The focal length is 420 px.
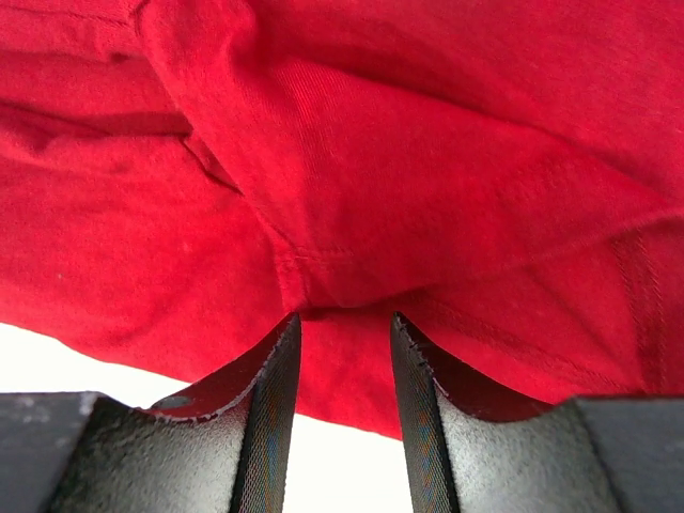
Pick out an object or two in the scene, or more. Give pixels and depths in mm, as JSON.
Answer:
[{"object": "shirt", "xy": [374, 160], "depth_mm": 118}]

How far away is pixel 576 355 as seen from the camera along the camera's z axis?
14.8cm

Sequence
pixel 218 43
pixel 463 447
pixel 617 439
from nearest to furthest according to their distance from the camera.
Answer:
pixel 617 439, pixel 463 447, pixel 218 43

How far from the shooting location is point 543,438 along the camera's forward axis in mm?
41

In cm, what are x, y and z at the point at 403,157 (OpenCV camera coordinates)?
(1.5, -3.0, 11.7)

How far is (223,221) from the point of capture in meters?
0.155

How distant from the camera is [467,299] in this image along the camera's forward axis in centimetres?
14.9

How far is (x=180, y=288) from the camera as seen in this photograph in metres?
0.175

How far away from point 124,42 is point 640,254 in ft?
0.546

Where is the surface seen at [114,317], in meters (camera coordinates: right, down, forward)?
(-0.107, 0.025, 0.190)

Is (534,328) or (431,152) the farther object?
(534,328)

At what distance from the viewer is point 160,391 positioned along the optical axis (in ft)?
0.716

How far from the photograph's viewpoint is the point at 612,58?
0.101 m

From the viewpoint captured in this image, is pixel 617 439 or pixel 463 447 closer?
pixel 617 439

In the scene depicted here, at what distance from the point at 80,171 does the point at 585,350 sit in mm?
186

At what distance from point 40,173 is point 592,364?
22.0cm

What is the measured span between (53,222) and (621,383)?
0.754 ft

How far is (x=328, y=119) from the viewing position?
0.362 feet
